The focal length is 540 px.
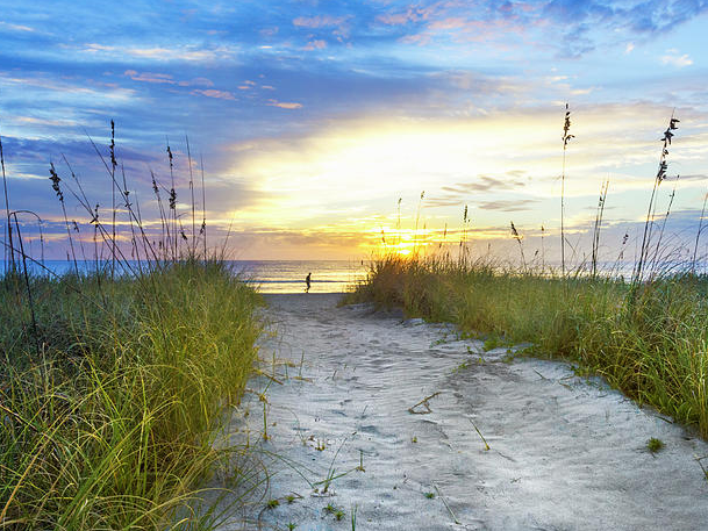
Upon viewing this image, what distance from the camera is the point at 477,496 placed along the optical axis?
3.23 m

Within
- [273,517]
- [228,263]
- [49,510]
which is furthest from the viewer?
[228,263]

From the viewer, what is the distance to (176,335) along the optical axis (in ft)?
13.7

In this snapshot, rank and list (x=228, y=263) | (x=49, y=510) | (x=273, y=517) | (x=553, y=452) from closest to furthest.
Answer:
(x=49, y=510), (x=273, y=517), (x=553, y=452), (x=228, y=263)

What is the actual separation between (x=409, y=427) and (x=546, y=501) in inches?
55.4

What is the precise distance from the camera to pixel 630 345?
180 inches

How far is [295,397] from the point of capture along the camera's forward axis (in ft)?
16.5

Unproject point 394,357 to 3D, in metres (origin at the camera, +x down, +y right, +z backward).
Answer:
(1.16, 0.53, -6.76)

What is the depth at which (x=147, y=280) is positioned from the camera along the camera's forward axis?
5569 millimetres

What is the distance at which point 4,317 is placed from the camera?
4.45m

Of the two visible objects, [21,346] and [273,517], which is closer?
[273,517]

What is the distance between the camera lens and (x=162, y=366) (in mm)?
3487

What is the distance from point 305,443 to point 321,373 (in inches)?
85.2

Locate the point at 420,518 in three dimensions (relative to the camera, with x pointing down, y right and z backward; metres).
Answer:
(1.40, 0.37, -2.95)

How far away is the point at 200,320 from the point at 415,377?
2.31m

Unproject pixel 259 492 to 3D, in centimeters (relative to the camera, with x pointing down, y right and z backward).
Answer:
(128, -52, -308)

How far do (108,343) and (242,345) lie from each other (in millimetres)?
1612

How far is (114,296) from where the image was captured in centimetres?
494

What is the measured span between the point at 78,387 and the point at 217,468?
1047mm

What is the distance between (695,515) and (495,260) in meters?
8.10

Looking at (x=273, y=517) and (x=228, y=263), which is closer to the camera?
(x=273, y=517)

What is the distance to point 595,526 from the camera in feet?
9.48

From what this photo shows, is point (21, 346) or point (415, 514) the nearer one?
point (415, 514)
